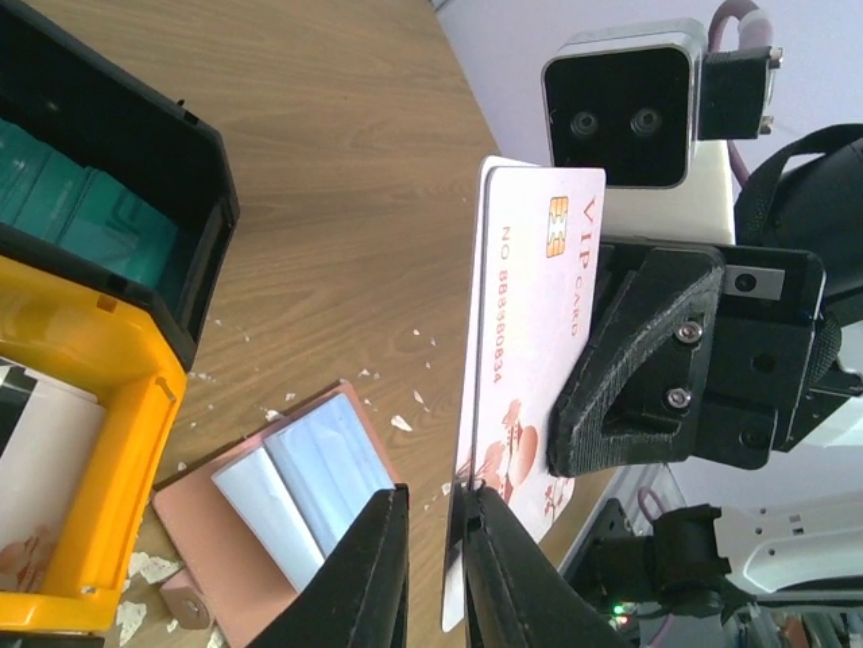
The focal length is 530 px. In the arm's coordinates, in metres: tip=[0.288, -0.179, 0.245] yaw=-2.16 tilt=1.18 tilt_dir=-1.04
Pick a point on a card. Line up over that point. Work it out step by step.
Card: pixel (541, 219)
Going straight down, the gripper lands at: (93, 587)
Gap right in the image ~ -0.007 m (measured in the arm's xy plane; from this camera angle, the point appears right of the landing spot)
Gap up in the image ~ 0.046 m
Image right, in the arm's axes = (cos(yaw), sin(yaw)) = (cos(-2.16), sin(-2.16)) = (-0.556, -0.831)
Image up, in the arm's axes = (-sin(yaw), cos(yaw)) = (0.831, -0.556)
Move = gap right * image right + gap up * image up = -0.007 * (-0.556, -0.831) + 0.046 * (0.831, -0.556) = (0.042, -0.020) m
Target = tip + move = (0.288, -0.179) + (0.042, -0.020) = (0.330, -0.199) m
Distance to move = sqrt(0.042**2 + (-0.020)**2) = 0.047 m
Lined up already (within 0.02 m)? 0.047 >= 0.02, so no
